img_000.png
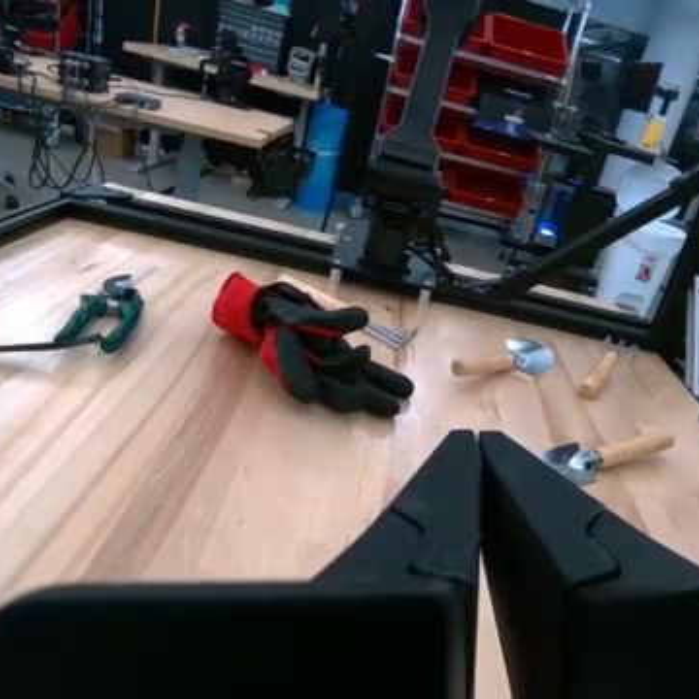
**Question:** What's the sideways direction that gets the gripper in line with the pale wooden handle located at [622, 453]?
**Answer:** right

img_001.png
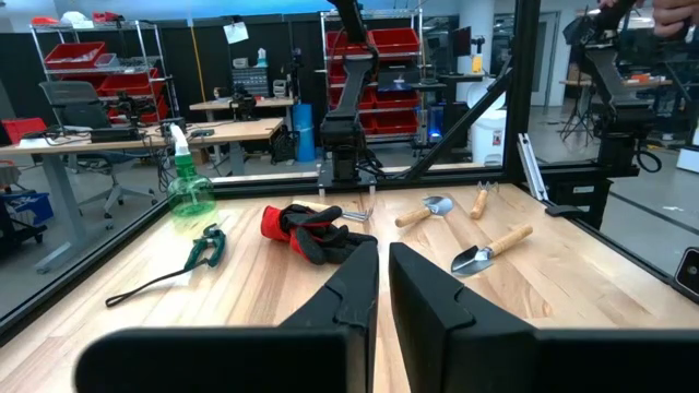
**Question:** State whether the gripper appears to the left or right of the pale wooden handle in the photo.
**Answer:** left

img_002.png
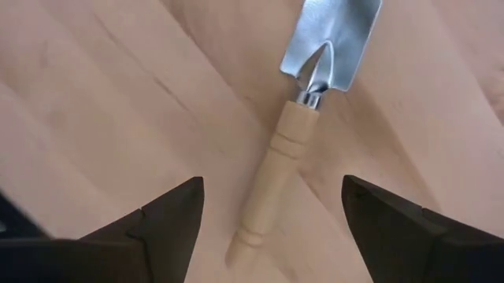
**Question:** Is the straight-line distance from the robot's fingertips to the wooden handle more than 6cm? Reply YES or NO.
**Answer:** NO

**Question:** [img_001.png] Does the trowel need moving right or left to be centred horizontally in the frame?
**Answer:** left

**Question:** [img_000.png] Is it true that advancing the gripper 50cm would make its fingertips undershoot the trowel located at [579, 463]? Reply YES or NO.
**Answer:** NO

